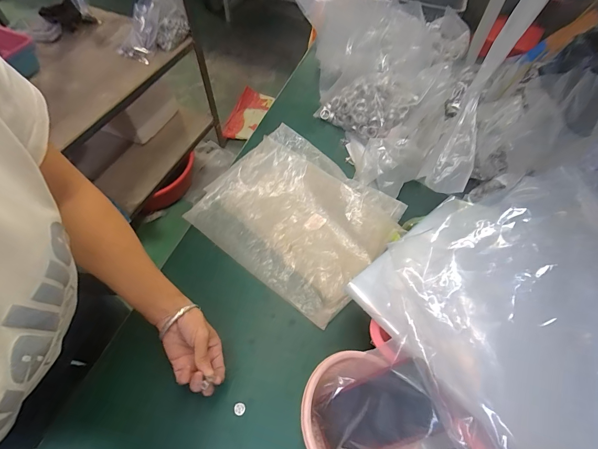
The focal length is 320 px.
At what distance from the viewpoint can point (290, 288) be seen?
55.6 centimetres

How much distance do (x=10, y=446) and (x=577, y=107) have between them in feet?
3.32

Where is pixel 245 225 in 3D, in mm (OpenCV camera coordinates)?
(-102, 2, 609)

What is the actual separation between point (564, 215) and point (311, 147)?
45.2 centimetres

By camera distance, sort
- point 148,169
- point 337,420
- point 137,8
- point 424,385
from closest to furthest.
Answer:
point 424,385
point 337,420
point 137,8
point 148,169

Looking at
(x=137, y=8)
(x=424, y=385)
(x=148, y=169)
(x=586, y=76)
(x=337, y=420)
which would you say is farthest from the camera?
(x=148, y=169)

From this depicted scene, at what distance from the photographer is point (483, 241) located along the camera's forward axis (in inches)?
14.20

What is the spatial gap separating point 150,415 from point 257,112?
66.21 inches

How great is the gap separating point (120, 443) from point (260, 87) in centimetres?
193.4

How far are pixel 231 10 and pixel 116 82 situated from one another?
1.57 m

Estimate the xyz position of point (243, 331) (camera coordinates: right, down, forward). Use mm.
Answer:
(-90, 174, 513)

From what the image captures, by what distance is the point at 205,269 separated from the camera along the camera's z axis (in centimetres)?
56.8

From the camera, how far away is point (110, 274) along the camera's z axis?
40.0 cm

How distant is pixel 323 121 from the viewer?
776 mm

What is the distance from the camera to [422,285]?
1.222 ft

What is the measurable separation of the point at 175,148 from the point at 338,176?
113.9 cm

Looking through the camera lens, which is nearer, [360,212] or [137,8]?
[360,212]

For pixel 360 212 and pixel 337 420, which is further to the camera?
pixel 360 212

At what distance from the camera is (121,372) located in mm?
487

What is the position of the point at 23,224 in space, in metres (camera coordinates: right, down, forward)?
(-0.197, 0.000, 0.227)

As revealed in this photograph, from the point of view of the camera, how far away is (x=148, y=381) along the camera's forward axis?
0.48 metres

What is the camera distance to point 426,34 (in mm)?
749

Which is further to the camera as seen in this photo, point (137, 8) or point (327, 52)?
point (137, 8)
